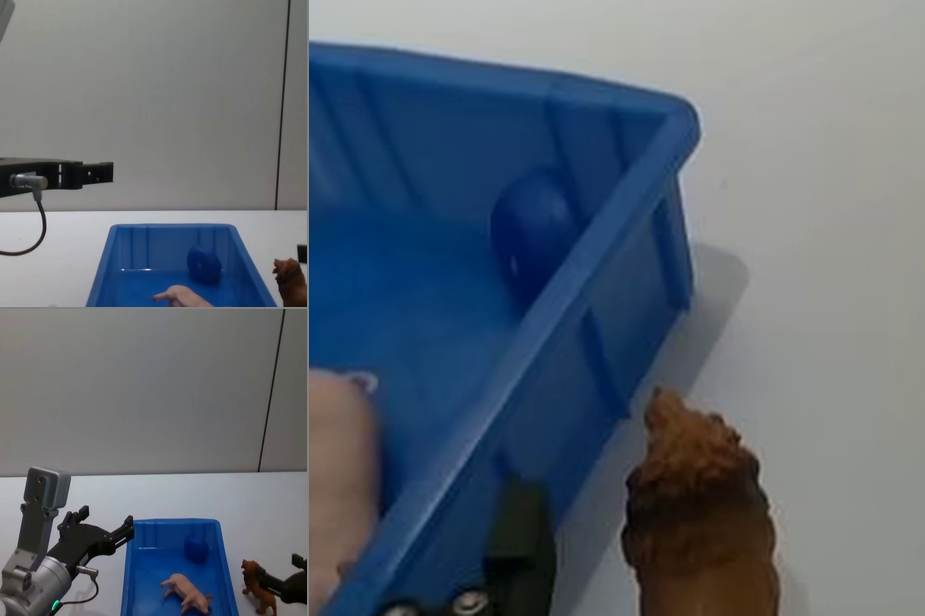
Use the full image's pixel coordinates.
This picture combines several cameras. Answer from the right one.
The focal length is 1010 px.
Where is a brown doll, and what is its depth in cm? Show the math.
Position in the image: (696, 548)
Edge pixels: (629, 562), (775, 538)
Size in pixels = √((775 − 629)² + (562 − 538)²) = 148 px
Real size ≈ 3.2 cm
Distance = focal length × real size / size in pixels = 1010 × 3.2 / 148 = 21.8 cm
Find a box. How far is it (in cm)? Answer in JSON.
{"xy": [473, 75], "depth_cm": 32.9}
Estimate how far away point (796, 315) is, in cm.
33.4
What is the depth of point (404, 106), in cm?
34.4
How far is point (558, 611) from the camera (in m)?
0.266
